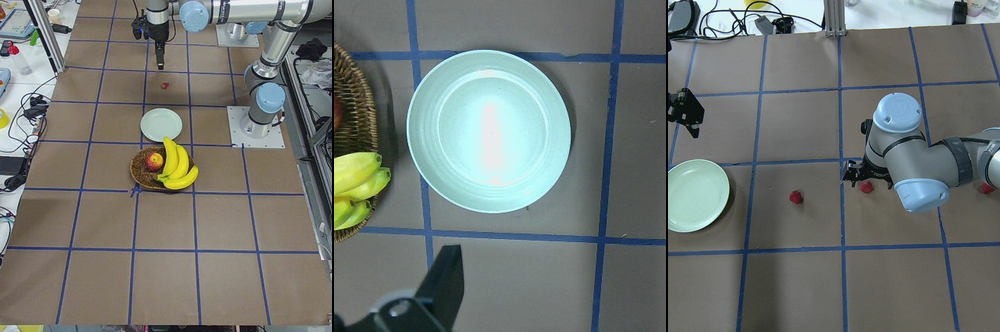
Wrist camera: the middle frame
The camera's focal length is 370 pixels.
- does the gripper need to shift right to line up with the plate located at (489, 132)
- nope
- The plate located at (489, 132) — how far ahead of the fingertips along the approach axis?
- That'd be 302 mm.
